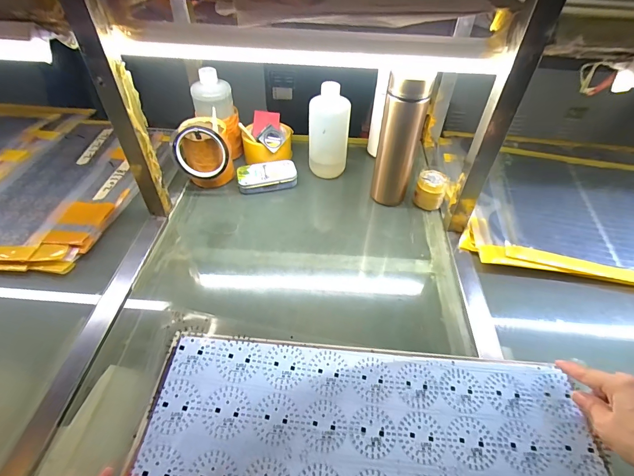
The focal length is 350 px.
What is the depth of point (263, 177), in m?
0.65
